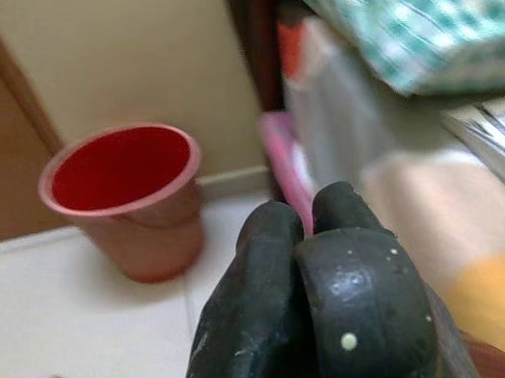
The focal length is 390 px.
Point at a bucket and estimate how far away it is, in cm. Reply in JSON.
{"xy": [150, 208], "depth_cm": 74.6}
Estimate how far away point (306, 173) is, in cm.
63.1
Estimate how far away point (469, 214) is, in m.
0.30
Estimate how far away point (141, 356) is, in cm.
80.2
